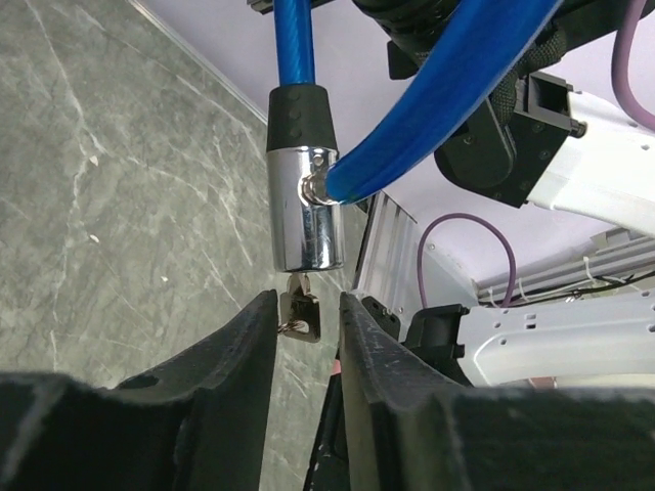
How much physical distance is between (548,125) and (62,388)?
0.250m

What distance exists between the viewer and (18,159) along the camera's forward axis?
0.349 meters

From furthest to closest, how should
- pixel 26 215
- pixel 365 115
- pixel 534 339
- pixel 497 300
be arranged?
pixel 497 300
pixel 365 115
pixel 534 339
pixel 26 215

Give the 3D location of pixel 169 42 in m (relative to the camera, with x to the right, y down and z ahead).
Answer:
(-0.180, -0.232, 0.502)

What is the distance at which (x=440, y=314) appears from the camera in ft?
1.455

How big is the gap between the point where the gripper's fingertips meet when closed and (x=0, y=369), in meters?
0.268

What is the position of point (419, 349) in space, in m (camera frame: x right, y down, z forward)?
(0.090, 0.102, 0.432)

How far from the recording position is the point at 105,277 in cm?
36.4

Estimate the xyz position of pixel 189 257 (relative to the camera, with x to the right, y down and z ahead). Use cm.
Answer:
(-13.3, 1.1, 42.5)

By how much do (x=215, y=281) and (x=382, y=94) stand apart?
0.320m

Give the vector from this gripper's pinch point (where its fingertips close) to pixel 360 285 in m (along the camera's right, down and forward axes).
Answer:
(0.050, 0.035, 0.433)

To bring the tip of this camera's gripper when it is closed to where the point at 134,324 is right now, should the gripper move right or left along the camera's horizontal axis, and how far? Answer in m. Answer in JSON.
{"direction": "left", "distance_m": 0.155}

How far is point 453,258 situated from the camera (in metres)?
0.767

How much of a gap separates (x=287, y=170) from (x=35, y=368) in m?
0.281

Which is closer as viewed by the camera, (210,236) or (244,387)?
(244,387)

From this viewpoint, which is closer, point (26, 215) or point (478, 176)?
point (478, 176)

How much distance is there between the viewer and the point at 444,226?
0.721m

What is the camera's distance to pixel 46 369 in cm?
31.3

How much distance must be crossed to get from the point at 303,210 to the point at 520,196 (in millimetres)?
175

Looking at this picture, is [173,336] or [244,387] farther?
[173,336]

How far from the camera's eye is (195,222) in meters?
0.442

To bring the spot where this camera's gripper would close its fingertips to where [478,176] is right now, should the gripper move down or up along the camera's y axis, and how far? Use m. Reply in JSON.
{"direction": "up", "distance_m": 0.057}

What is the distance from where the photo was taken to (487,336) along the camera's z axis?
40.0 centimetres

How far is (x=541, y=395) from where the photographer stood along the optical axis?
3.4cm

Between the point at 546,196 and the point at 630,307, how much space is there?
0.510 ft

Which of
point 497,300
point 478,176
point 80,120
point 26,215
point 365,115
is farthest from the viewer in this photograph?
point 497,300

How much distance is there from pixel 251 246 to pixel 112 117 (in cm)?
18.5
